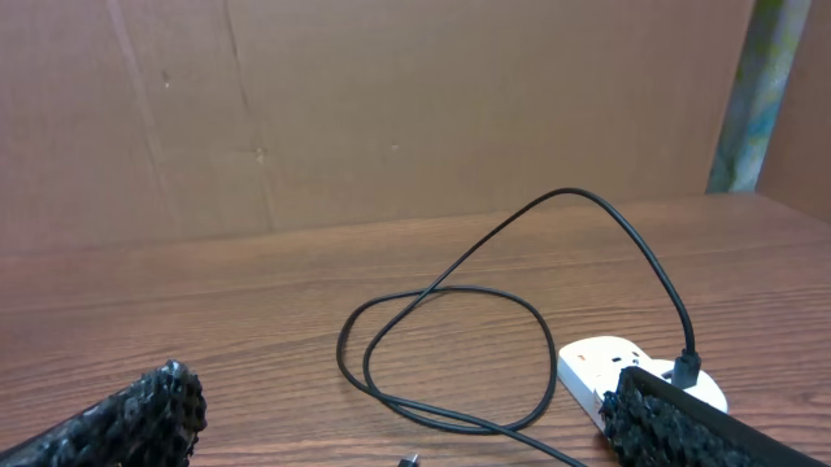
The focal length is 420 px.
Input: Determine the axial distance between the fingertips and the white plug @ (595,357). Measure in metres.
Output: To be level with the white plug @ (595,357), the gripper must still advance 0.179 m.
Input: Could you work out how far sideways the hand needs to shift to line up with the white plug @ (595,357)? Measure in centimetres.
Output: The left/right gap between the gripper fingers and the white plug @ (595,357) measures 13.8 cm right.
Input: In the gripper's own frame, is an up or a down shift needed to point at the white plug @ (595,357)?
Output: To aim directly at the white plug @ (595,357), the end effector must shift, in its own frame, down.
